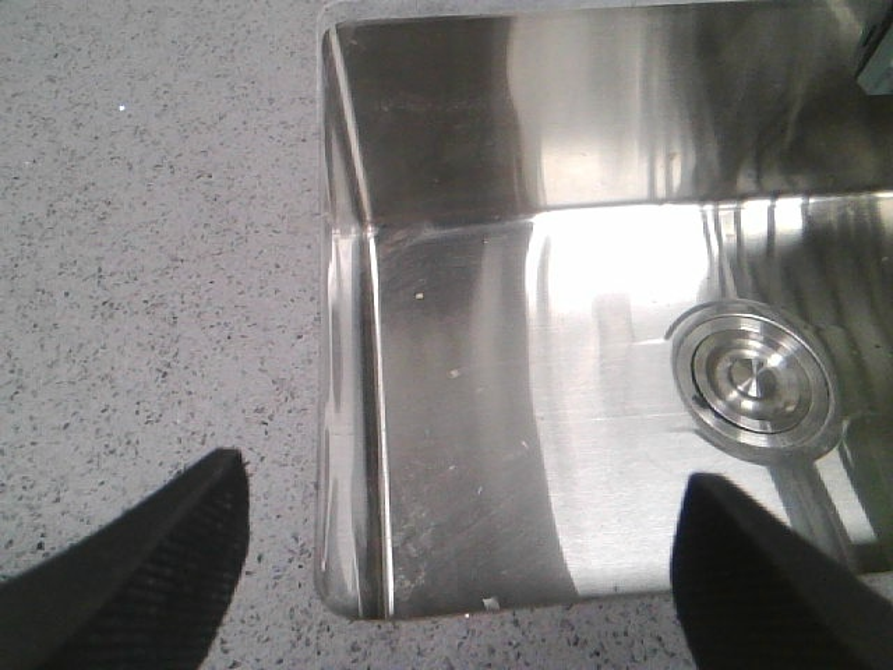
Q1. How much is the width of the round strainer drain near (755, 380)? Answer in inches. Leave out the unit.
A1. 4.6

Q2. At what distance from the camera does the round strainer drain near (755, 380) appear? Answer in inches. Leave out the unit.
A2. 19.9

